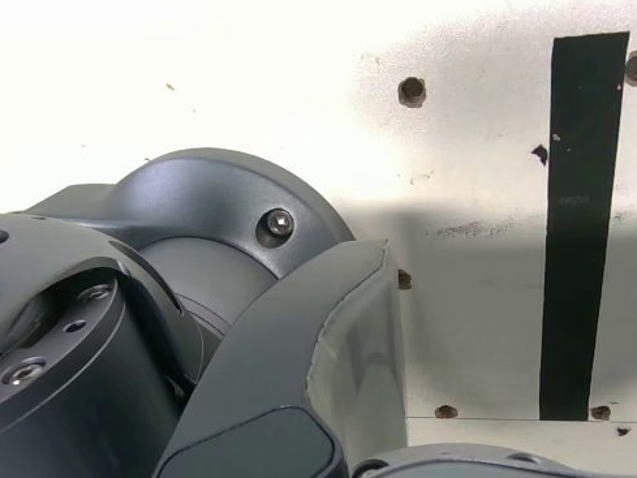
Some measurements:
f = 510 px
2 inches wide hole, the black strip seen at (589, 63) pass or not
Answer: yes
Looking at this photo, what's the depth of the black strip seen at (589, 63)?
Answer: It's roughly 14.1 centimetres from the lens.
